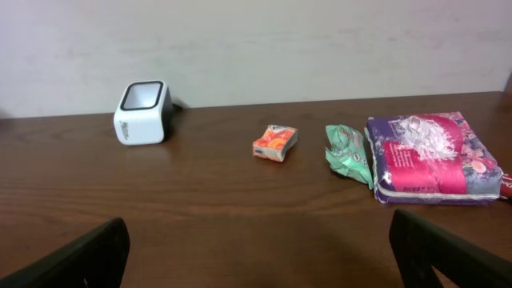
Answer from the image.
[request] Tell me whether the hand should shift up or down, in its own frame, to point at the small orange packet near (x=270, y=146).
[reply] Down.
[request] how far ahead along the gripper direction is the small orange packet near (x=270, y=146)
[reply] 29 cm.
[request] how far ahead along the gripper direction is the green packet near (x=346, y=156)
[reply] 24 cm.
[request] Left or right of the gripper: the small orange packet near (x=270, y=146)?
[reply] Right.
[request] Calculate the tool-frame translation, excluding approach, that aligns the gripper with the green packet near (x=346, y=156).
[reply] 12 cm right, 9 cm down.
